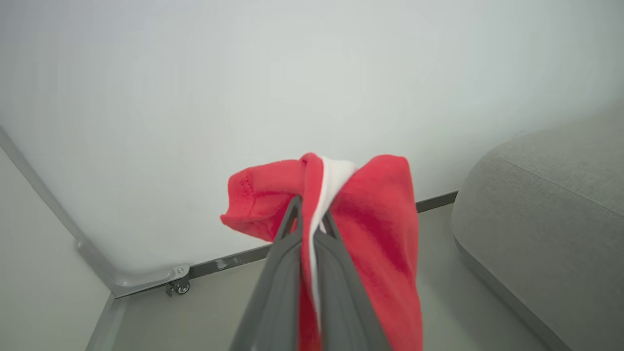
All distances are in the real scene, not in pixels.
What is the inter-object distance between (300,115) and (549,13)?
2.424 feet

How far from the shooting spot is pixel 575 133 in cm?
42.3

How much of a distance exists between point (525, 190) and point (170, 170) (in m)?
0.751

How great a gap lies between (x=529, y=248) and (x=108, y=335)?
981mm

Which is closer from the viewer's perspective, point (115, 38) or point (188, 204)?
point (115, 38)

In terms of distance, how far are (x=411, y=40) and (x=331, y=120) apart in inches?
10.59

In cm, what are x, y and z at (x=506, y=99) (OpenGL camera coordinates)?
(59.9, 27.0, -70.5)

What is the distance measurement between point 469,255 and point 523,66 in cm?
58.0

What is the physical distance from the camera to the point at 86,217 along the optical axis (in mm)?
588

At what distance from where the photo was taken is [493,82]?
2.184 ft

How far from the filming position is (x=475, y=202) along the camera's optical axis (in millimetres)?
499

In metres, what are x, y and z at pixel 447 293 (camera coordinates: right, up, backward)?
(0.345, -0.271, -0.593)

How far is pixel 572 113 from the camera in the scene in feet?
2.600

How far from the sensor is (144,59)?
1.553 ft

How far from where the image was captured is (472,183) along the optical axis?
50.6 centimetres

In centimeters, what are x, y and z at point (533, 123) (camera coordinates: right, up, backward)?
(75.8, 21.8, -77.8)

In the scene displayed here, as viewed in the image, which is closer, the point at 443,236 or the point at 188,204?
the point at 188,204

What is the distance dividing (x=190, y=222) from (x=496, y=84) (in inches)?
38.25

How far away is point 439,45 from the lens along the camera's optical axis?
0.582 meters

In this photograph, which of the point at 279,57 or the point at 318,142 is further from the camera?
the point at 318,142

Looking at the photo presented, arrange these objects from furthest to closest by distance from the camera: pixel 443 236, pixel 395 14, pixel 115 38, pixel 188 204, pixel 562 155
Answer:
1. pixel 443 236
2. pixel 188 204
3. pixel 395 14
4. pixel 115 38
5. pixel 562 155

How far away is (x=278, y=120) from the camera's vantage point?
1.939ft

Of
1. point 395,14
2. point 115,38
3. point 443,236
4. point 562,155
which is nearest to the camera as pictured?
point 562,155
